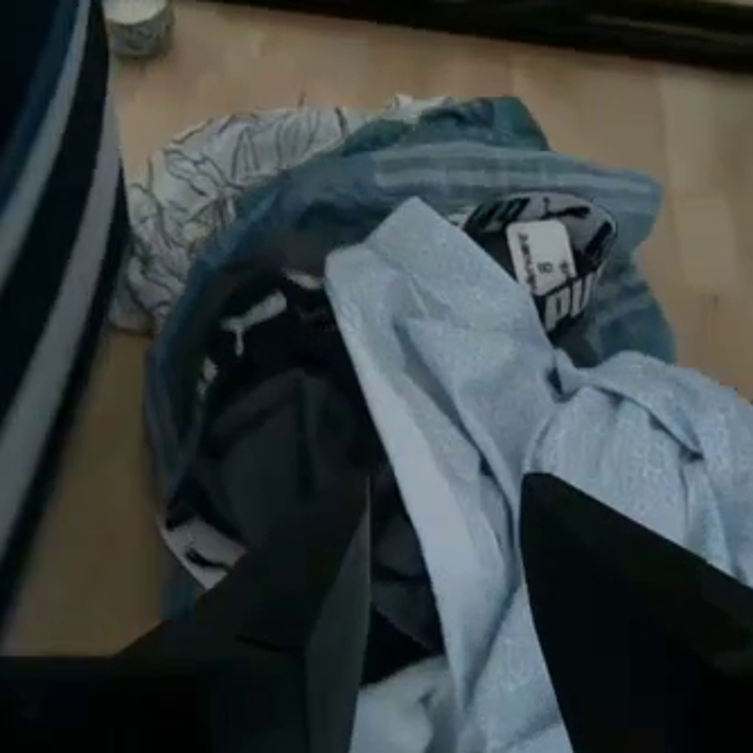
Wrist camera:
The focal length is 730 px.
Input: On screen, is the white label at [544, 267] positioned down or up compared with the garment at [494, 413]?
Output: Up.
Input: Quick check: if the gripper pushes 100 mm straight ahead, do the fingertips stop short of the garment at [494, 413]? Reply YES or NO.
Output: YES.
Input: Should the gripper move right or left so that it ends up farther from the white label?
Output: Left.
Input: From the camera's view, does the garment at [494, 413] sit left or right of the gripper?
Output: Right.
Input: Suppose the gripper extends 180 mm forward. Do the fingertips end up beyond the point level with the white label? Reply YES or NO.
Output: NO.
